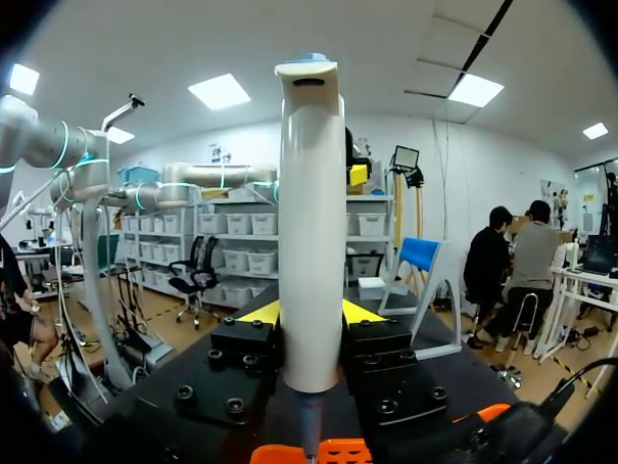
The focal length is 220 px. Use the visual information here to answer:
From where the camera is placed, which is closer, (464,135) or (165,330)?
(165,330)

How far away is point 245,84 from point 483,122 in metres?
3.381

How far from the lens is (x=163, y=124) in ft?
8.349

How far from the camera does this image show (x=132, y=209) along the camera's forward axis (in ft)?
2.480

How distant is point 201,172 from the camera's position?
78.8cm

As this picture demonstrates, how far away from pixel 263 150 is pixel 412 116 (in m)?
2.203

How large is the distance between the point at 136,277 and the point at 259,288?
2420 millimetres

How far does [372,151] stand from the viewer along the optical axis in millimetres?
2606

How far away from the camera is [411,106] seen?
7.398ft

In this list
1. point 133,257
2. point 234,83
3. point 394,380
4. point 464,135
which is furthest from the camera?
point 133,257

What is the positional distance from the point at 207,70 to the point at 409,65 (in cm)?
204.8

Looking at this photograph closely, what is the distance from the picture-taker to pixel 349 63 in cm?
160.9

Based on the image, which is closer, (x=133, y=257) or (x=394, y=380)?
(x=394, y=380)

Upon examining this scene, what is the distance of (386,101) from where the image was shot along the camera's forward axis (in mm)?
2235

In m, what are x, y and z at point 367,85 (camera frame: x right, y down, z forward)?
(0.649, -1.638, 1.949)

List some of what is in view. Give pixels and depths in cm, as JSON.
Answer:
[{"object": "pipette", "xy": [311, 240], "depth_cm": 6.8}]

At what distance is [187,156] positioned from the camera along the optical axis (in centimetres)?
308.2

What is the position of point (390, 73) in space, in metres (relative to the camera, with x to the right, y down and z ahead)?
(0.842, -1.636, 1.666)
